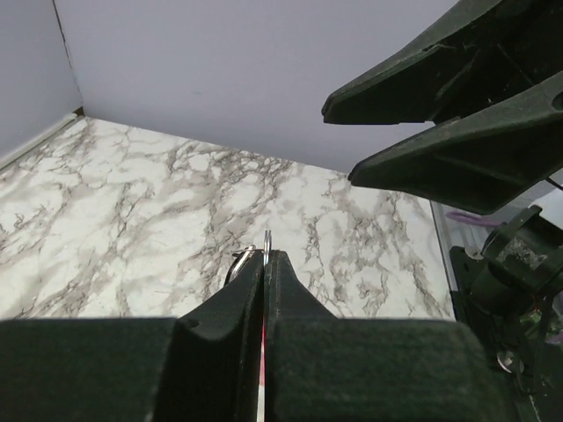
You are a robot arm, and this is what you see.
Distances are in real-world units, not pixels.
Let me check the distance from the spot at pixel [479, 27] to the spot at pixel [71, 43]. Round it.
That's roughly 30 in.
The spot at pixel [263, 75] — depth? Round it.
The spot at pixel [263, 75] sits about 25 in away.
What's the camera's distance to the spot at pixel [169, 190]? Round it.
The depth is 22 in.
